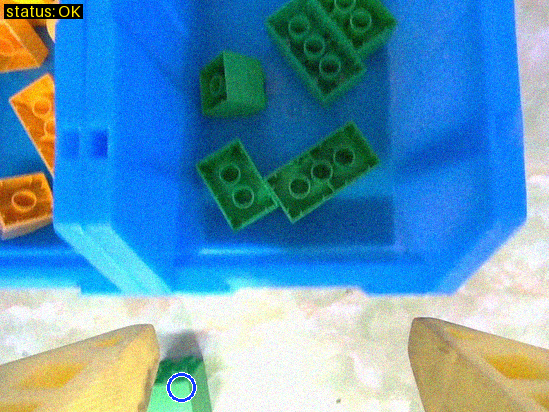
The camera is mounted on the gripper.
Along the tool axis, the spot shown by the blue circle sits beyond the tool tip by 2.5 in.
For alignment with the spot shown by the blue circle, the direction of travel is left.
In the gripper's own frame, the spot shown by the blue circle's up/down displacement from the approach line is 4.1 in down.
